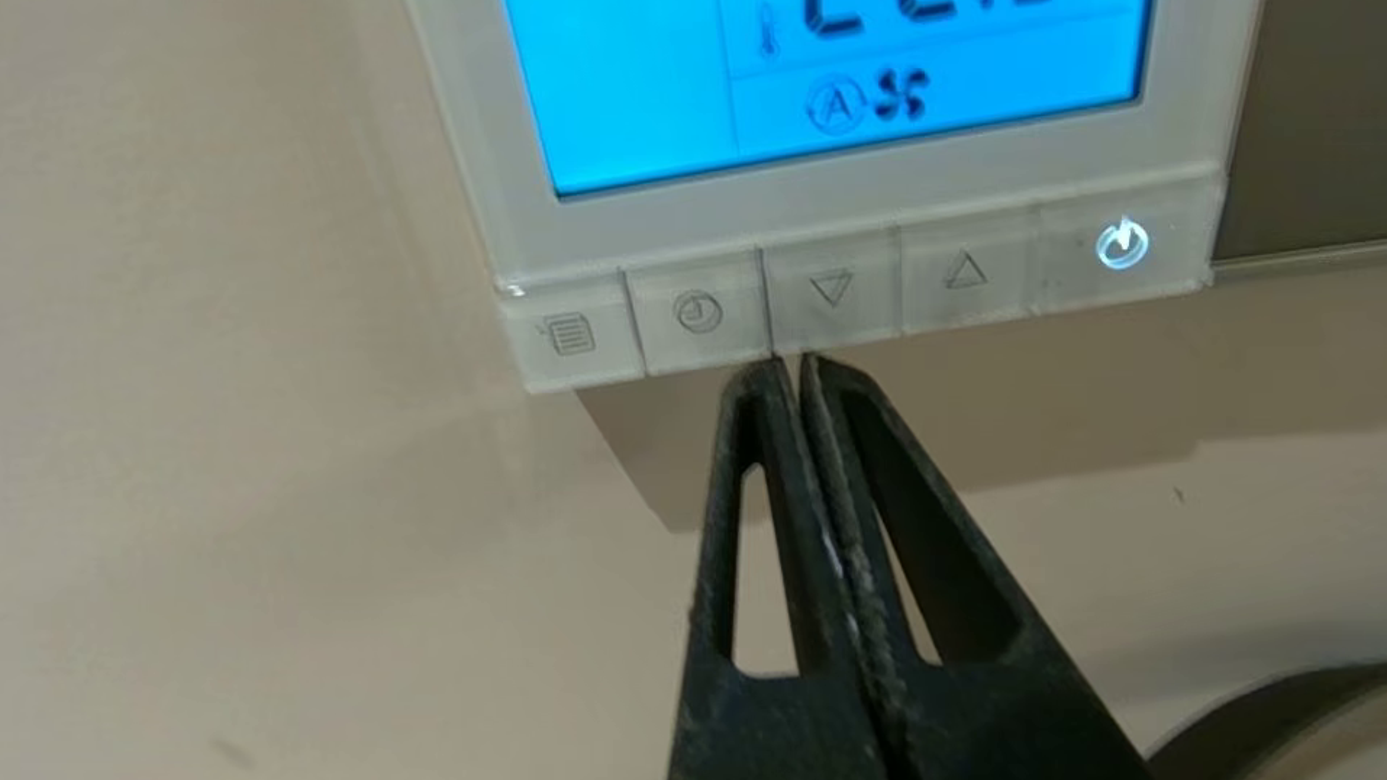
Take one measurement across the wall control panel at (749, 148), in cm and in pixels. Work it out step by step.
True size ≈ 8.4 cm
Endpoints: (454, 148), (1232, 148)
Apparent size = 1232 - 454 = 778 px
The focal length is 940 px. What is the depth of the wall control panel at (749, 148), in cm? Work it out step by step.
Depth = focal length × true size / apparent size = 940 × 8.4 / 778 = 10.1 cm
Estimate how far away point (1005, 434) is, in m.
0.147
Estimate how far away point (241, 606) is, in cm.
16.3
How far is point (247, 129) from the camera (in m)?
0.112
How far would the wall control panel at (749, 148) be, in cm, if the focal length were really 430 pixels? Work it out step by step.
Depth = focal length × true size / apparent size = 430 × 8.4 / 778 = 4.6 cm
